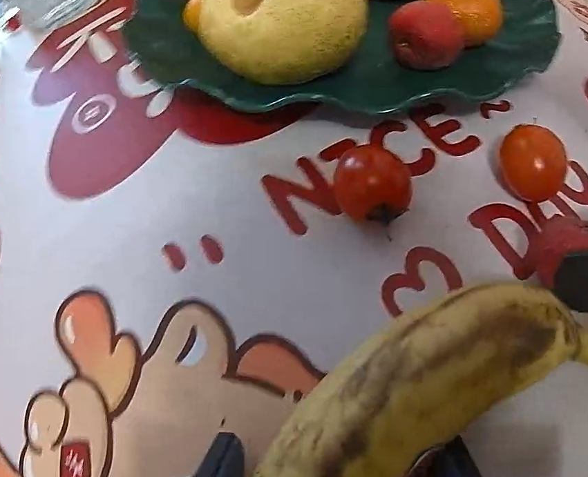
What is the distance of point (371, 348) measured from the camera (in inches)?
3.94

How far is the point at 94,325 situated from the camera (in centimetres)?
14.5

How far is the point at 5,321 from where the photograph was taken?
152mm

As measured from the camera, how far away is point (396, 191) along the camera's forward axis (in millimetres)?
135

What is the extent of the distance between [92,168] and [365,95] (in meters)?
0.13

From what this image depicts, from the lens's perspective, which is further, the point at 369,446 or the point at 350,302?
the point at 350,302

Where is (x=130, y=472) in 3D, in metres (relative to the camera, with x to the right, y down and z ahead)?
(-0.056, 0.073, 0.116)

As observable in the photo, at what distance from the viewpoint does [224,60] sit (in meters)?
0.17

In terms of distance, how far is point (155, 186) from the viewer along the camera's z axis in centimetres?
17.3

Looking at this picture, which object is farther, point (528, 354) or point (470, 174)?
point (470, 174)

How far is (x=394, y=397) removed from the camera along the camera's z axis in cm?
8.8

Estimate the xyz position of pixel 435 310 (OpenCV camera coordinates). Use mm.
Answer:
(36, 18, 103)

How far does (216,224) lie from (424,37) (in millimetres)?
118

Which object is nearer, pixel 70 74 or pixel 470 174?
pixel 470 174

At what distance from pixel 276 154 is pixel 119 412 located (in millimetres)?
114

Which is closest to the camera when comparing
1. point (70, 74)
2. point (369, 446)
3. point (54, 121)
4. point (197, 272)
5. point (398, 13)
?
point (369, 446)

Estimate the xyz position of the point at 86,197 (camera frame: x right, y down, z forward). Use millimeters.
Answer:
(-94, -23, 177)

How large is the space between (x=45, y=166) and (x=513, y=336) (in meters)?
0.22

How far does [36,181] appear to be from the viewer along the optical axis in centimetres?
19.1

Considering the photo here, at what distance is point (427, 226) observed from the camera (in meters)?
0.15

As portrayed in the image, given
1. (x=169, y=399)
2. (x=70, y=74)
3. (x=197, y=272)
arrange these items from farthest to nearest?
(x=70, y=74)
(x=197, y=272)
(x=169, y=399)

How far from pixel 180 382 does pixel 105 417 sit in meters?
0.03
